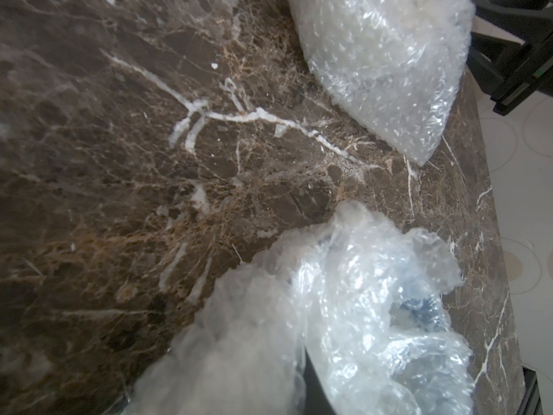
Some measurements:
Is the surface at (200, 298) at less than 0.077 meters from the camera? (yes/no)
No.
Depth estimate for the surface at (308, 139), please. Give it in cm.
Approx. 18 centimeters.
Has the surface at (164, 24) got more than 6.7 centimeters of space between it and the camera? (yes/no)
Yes.
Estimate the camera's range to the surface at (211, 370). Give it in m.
Approx. 0.07 meters.
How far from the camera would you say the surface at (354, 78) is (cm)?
Approx. 17 centimeters.
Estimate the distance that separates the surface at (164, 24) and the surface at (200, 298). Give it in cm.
Approx. 14 centimeters.
